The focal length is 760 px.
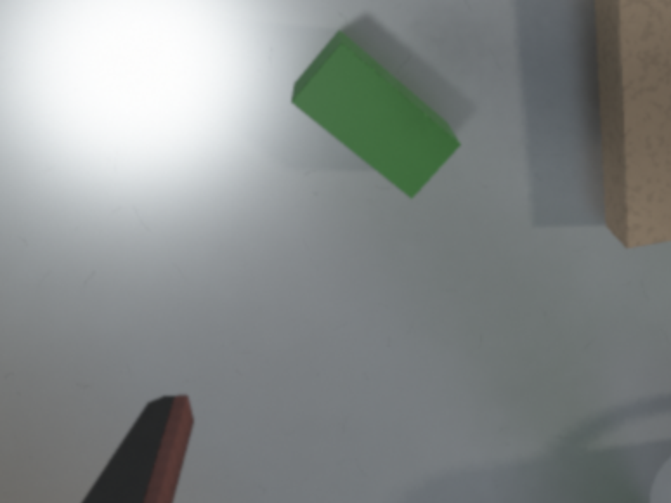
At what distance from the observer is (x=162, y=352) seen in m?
0.343

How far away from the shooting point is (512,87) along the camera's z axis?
29.8 centimetres

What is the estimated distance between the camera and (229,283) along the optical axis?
13.00 inches

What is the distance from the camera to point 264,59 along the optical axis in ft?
0.958

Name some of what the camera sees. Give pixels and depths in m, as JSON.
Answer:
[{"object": "block", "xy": [375, 115], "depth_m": 0.267}]
